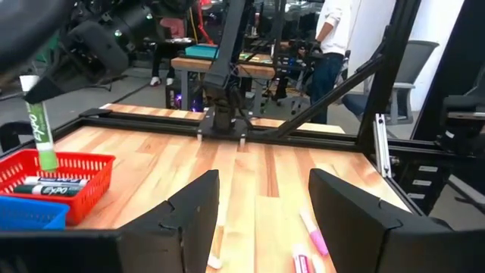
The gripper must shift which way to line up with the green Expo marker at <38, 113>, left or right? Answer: Left
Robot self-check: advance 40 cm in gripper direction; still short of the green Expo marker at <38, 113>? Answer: No
